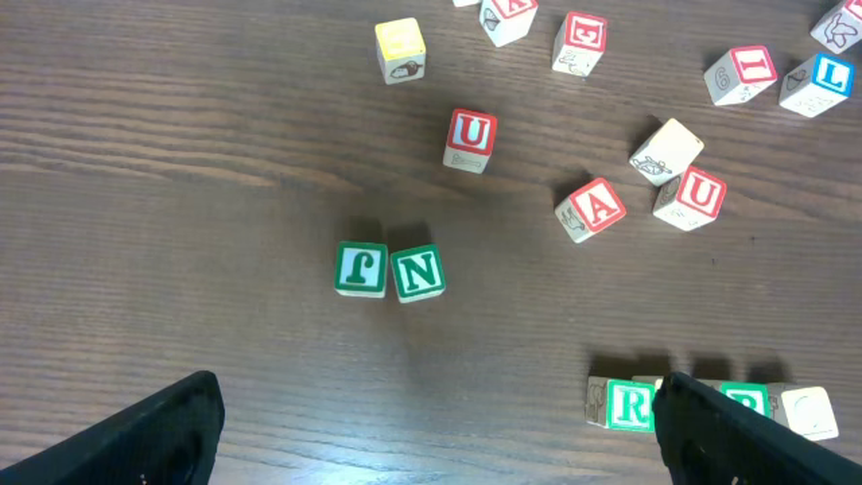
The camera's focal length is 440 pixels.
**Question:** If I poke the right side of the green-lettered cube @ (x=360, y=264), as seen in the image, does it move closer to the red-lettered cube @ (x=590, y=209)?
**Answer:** No.

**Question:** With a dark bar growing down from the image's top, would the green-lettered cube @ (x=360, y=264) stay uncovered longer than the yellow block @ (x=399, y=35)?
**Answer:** Yes.

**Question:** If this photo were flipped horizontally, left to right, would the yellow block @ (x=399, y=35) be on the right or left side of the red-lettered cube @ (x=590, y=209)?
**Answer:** Right.

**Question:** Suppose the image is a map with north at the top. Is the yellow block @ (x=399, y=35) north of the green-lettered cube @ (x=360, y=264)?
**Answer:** Yes.

